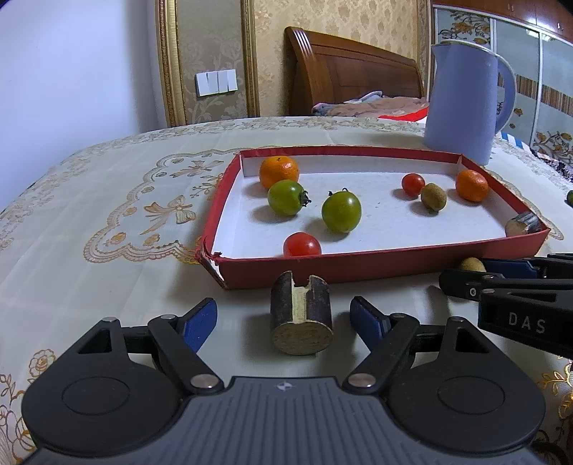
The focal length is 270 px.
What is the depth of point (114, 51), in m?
0.602
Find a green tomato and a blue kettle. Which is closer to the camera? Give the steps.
Green tomato: at (341, 209), depth ≈ 21.3 cm
Blue kettle: at (462, 121), depth ≈ 37.3 cm
Comparison: 21.3 < 37.3
Answer: green tomato
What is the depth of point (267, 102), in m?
1.121
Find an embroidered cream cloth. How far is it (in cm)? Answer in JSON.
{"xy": [100, 239], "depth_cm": 23.3}
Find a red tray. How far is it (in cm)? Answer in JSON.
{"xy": [396, 239], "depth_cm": 21.9}
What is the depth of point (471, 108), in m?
0.353
